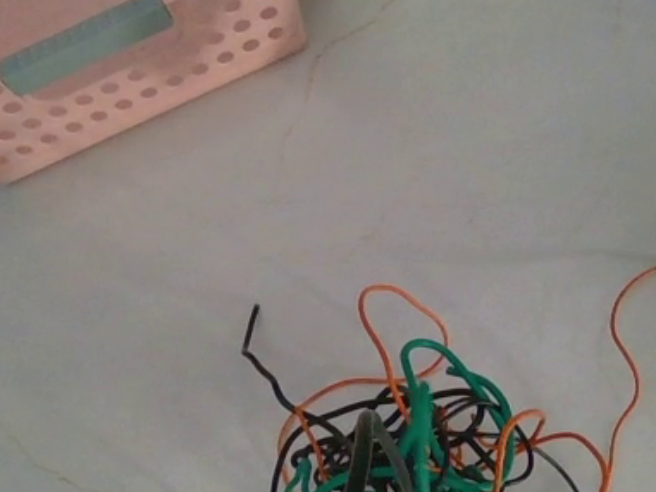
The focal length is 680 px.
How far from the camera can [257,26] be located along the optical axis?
0.349 meters

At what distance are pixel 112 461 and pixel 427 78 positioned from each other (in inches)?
9.72

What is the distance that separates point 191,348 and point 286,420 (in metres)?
0.061

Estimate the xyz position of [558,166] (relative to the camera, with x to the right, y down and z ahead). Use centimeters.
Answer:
(11.0, -3.8, 32.5)

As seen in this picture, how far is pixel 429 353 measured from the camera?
301mm

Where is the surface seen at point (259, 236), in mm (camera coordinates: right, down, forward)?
(-34, -4, 343)

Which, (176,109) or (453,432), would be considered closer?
(453,432)

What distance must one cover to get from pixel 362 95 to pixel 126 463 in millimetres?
219

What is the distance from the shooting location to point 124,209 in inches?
14.39

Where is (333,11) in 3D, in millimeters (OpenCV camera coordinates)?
(3, -129, 387)

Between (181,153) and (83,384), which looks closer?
(83,384)

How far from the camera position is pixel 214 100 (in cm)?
38.0

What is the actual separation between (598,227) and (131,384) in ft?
0.762

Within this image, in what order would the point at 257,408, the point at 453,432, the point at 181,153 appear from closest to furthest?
1. the point at 453,432
2. the point at 257,408
3. the point at 181,153

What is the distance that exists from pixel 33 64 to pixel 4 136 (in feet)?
0.195

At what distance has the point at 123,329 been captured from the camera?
13.31 inches

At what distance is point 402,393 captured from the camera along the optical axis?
0.938 feet

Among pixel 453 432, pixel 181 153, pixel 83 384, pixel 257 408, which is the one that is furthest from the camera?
pixel 181 153

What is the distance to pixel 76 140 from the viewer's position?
0.369m

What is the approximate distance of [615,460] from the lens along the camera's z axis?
26.9 cm

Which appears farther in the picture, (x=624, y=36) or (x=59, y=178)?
(x=59, y=178)

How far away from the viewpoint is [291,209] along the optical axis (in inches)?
13.59

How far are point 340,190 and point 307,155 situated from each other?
0.090ft
